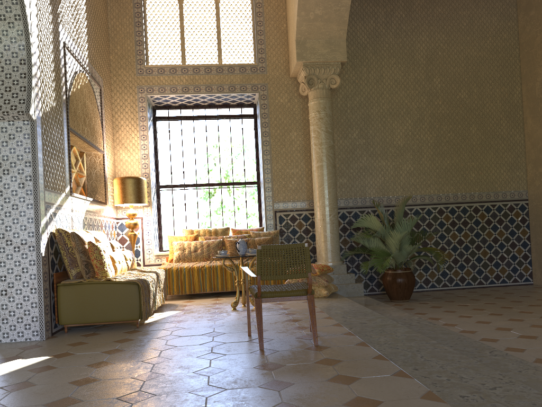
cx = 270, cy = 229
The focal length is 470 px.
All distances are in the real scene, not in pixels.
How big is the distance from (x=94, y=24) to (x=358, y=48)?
6.48 m

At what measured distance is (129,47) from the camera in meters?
11.7

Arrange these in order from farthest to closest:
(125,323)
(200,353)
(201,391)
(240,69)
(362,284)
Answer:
(240,69) → (362,284) → (125,323) → (200,353) → (201,391)

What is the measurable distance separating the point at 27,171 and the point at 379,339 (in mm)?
5279

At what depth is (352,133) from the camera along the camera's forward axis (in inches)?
481

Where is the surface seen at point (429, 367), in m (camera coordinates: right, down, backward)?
(1.49, 1.29, -4.40)

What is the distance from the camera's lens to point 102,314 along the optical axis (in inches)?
277

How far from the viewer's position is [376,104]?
12299 mm

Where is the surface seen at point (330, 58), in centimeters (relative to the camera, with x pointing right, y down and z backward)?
(139, -403, -1106)

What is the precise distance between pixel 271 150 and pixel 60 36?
555 cm

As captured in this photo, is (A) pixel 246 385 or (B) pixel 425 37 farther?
(B) pixel 425 37

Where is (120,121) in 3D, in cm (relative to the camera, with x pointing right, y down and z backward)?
(-373, -268, -1164)

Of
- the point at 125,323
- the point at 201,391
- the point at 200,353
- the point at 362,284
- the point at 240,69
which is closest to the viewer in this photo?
the point at 201,391

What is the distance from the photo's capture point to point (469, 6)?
41.4 ft

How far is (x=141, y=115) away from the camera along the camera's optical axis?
38.3ft

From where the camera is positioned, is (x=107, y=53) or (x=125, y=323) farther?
(x=107, y=53)

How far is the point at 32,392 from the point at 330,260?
25.7 ft

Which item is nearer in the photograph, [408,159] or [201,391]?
[201,391]

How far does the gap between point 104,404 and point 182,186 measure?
366 inches

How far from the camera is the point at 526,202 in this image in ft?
41.5

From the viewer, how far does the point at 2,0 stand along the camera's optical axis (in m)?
6.41

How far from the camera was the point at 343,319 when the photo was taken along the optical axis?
278 inches

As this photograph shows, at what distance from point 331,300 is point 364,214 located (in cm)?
382
